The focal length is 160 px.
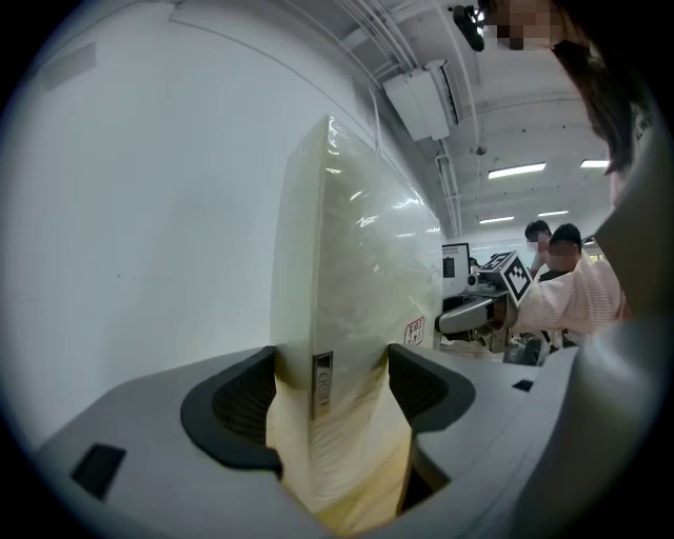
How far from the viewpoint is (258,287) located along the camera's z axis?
16.80 inches

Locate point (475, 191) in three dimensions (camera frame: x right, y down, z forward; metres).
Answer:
(4.238, -2.350, 3.612)

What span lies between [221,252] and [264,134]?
45.0 centimetres

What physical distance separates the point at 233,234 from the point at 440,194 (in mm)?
4673

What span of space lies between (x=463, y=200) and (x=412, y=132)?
13.983 ft

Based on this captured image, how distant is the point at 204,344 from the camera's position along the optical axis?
30.2cm

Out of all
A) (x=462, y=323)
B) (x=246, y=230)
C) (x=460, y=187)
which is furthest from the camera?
(x=460, y=187)

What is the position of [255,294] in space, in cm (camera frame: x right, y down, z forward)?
(-22.7, 7.3, 41.8)

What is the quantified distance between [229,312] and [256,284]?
10.5cm

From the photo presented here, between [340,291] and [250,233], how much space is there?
0.424 meters

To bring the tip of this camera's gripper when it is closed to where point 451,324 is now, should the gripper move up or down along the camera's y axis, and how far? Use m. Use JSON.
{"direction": "down", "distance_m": 0.021}

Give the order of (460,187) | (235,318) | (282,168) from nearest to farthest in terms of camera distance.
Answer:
1. (235,318)
2. (282,168)
3. (460,187)

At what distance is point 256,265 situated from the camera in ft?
1.405

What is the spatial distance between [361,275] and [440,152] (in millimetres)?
2972

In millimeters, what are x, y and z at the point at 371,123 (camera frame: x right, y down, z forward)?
(318, -1297, 1112)

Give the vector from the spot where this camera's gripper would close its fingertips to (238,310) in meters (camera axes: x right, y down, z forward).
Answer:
(-0.267, 0.058, 0.268)

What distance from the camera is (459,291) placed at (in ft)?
2.919

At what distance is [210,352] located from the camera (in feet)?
1.010

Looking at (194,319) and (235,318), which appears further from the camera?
(235,318)

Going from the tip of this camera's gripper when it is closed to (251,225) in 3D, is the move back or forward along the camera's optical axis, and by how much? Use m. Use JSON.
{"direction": "forward", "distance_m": 0.311}

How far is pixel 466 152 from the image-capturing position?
2.400 meters

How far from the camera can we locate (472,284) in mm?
240

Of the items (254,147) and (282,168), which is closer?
(254,147)

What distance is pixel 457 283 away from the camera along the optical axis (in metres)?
0.904

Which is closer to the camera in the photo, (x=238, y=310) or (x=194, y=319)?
(x=194, y=319)

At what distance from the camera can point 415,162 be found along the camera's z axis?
230.0cm

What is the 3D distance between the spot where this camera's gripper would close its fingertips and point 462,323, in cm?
17.3
